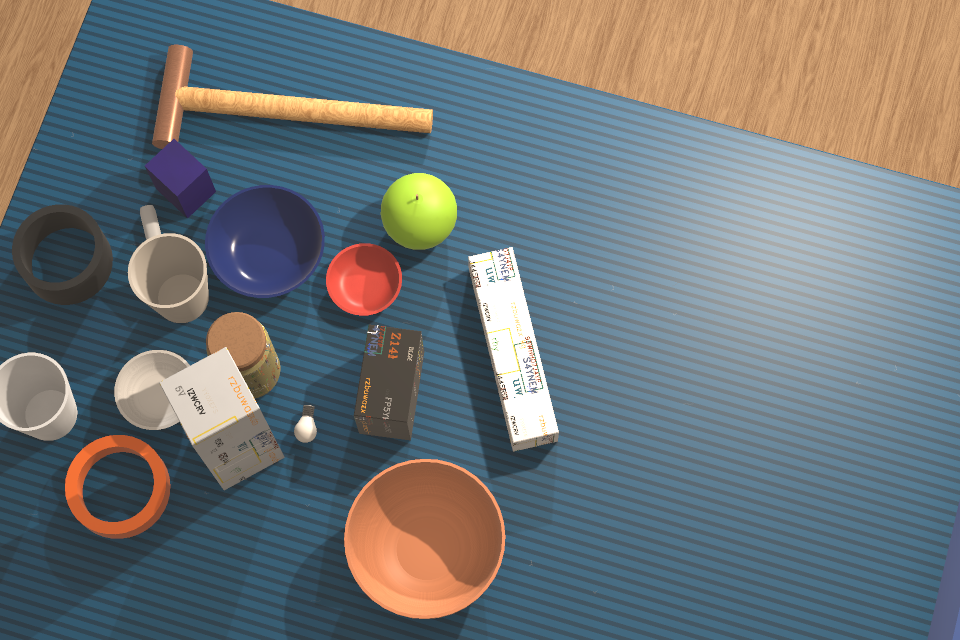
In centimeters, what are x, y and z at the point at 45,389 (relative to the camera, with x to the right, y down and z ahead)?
(-44.0, 7.0, 184.8)

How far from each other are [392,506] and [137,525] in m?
0.250

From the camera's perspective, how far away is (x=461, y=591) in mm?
1769

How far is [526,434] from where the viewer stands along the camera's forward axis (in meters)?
1.795

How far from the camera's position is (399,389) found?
1.772 meters

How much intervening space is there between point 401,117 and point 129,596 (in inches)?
22.17

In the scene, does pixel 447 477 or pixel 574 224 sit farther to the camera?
pixel 574 224

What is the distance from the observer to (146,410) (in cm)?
184.3

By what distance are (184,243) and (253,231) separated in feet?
0.335

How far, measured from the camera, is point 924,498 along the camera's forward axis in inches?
71.32

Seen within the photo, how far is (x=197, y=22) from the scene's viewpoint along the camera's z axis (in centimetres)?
197.5

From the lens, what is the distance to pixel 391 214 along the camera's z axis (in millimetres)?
1841

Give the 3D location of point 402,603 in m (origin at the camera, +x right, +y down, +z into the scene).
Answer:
(-0.075, 0.273, 1.760)

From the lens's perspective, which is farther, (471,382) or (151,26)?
(151,26)

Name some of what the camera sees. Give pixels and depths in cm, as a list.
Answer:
- cup [170,277]: 188.4 cm

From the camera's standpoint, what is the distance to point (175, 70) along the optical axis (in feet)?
6.329

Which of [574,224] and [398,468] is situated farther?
[574,224]

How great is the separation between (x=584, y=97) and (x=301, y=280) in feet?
1.191
